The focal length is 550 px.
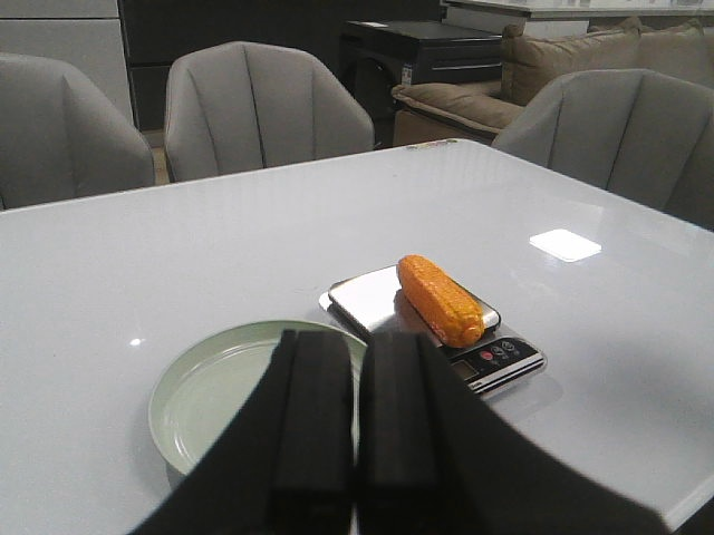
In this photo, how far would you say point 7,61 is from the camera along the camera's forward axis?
40.17 inches

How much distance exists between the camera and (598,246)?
30.73 inches

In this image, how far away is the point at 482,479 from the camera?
0.07m

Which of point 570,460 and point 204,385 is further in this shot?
point 204,385

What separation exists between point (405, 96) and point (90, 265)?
161.9 cm

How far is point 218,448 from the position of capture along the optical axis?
77 mm

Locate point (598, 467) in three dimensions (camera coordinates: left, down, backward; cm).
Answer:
(-19.0, 17.7, -43.6)

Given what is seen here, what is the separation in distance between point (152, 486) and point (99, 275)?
1.092ft

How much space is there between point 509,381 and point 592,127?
0.92 m

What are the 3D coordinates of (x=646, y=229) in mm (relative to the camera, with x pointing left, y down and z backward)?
(-441, -21, -842)

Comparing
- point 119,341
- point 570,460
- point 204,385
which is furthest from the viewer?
point 119,341

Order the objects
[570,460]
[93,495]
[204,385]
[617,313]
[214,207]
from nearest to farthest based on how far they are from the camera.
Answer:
[93,495]
[570,460]
[204,385]
[617,313]
[214,207]

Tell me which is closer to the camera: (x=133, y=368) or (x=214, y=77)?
(x=133, y=368)

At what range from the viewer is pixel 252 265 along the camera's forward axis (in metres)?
0.69

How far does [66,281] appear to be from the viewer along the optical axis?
2.103ft

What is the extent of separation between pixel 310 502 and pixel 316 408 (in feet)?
0.06

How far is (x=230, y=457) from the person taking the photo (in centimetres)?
7.5

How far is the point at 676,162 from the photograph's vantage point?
115.5 cm

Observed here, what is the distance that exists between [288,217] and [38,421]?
44.2 centimetres

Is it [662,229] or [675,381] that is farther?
[662,229]

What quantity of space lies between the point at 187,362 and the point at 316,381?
0.42 meters

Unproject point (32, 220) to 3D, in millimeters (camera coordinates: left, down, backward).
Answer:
(457, -32, -776)

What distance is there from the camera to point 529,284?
0.68 m
